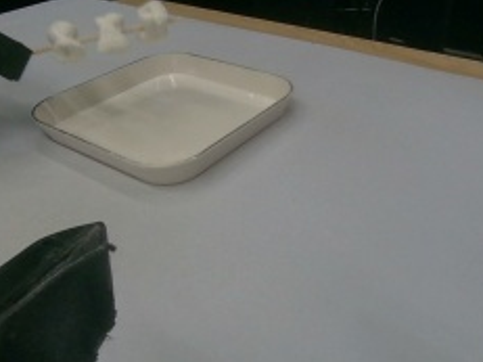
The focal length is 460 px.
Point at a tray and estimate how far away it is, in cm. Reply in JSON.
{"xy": [157, 174], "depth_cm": 26.8}
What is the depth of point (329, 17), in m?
1.669
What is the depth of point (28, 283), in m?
0.065
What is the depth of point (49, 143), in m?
0.321
